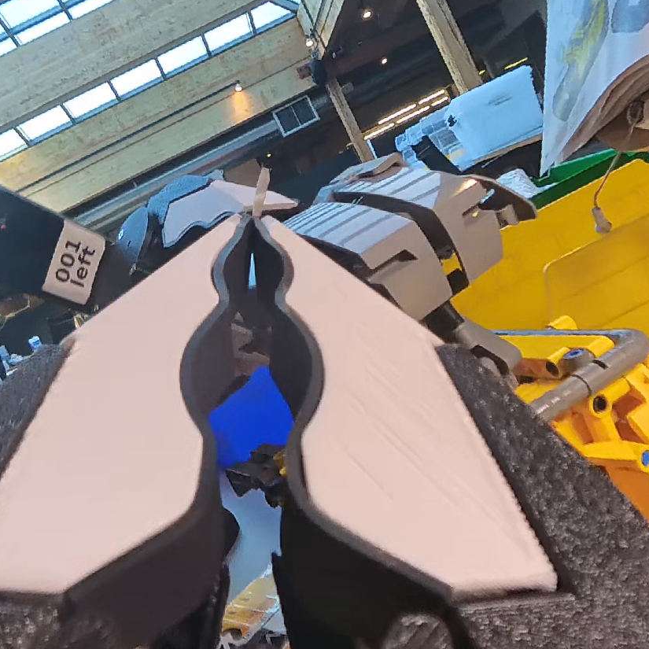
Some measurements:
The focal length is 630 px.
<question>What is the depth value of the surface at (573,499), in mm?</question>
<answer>77</answer>
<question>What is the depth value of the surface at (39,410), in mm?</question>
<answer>81</answer>
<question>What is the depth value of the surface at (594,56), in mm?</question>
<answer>315</answer>
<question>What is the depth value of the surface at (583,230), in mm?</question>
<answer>619</answer>
